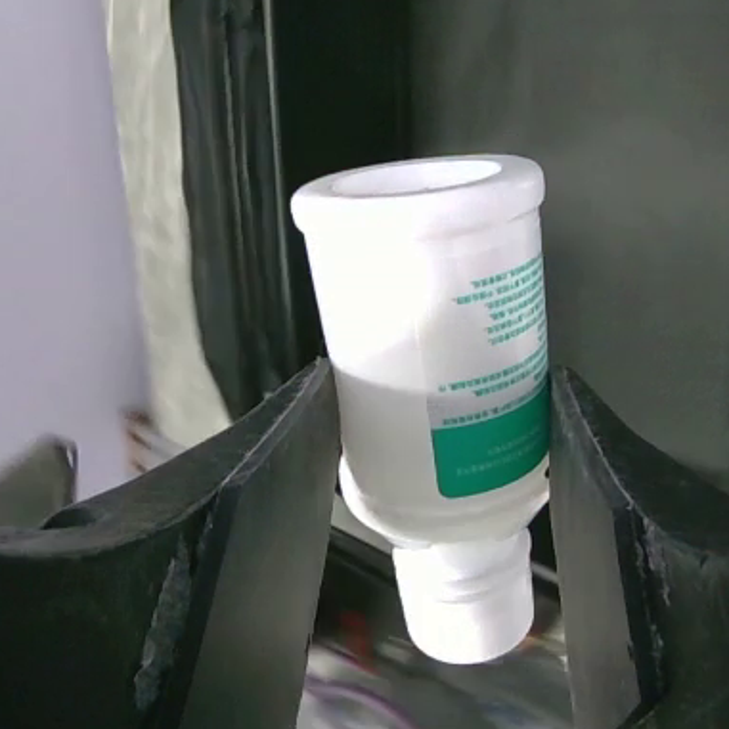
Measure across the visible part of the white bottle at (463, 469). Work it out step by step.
Actual size ≈ 10.2 cm
Edges: (412, 162), (494, 656)
Apparent size = sqrt((494 - 412)^2 + (656 - 162)^2) = 501 px
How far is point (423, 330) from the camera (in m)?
0.124
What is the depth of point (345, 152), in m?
0.364
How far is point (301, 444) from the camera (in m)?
0.111
